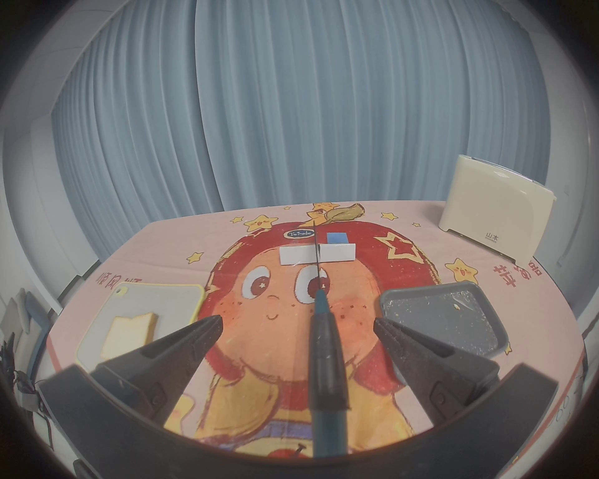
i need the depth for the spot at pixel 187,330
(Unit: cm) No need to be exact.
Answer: 6
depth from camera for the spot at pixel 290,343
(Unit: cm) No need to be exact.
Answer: 15
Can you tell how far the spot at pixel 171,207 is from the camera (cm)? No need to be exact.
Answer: 104
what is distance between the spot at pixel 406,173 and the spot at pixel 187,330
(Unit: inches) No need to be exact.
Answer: 45
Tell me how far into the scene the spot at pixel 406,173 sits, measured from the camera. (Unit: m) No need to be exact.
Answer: 0.83
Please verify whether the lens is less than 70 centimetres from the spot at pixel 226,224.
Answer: Yes.
